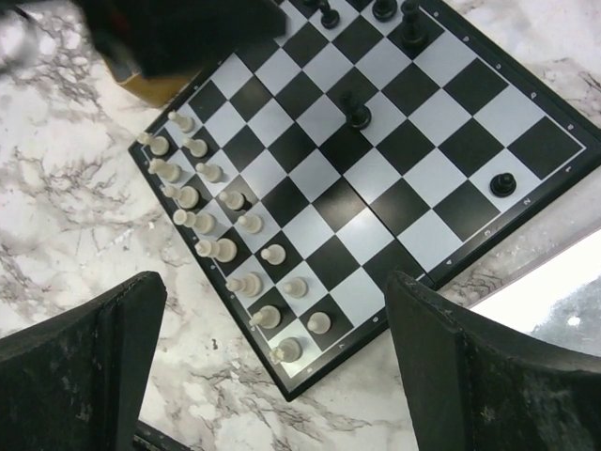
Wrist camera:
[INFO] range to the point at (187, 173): 36.8 cm
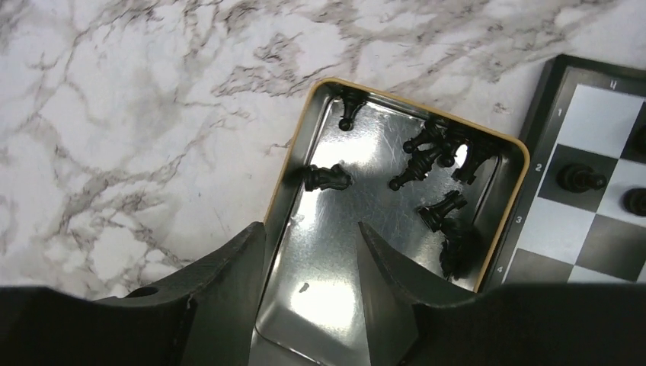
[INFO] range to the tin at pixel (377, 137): 21.7 cm
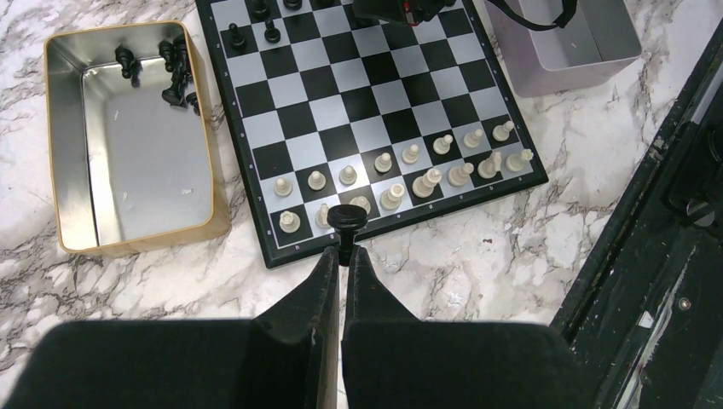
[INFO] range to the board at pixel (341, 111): 35.5 cm
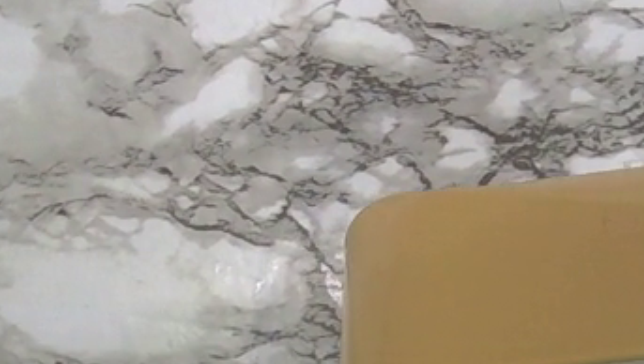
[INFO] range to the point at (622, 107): 27.5 cm
